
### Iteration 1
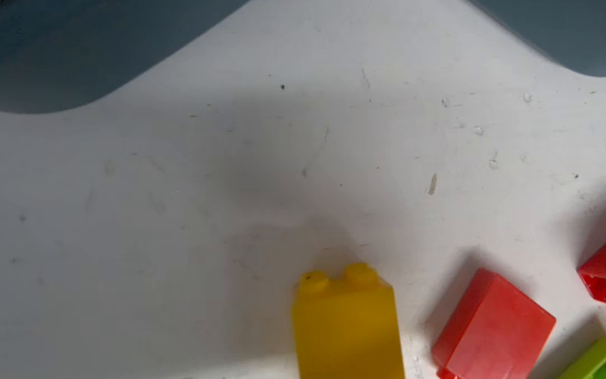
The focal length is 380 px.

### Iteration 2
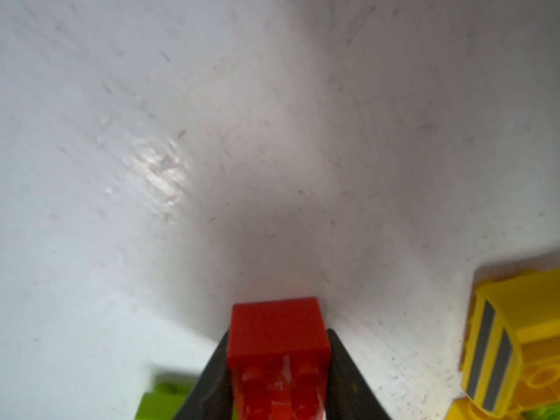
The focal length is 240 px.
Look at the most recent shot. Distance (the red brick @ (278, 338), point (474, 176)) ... 0.079 m.
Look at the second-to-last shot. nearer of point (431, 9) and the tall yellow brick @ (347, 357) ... The tall yellow brick @ (347, 357).
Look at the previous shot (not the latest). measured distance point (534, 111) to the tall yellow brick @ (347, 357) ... 0.122 m.
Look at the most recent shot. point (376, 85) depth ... 0.060 m.
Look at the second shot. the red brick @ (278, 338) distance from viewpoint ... 0.077 m.
